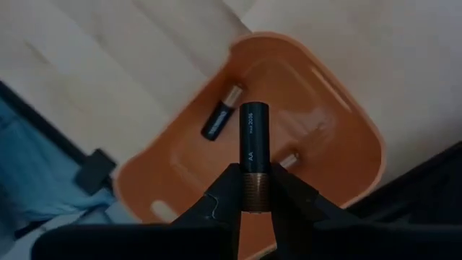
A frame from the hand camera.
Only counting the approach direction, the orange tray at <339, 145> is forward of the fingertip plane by 5.7 centimeters.
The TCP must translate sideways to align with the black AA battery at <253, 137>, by 0.2 centimeters to the left.
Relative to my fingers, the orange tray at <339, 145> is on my right.
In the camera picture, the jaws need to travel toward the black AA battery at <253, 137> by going up.
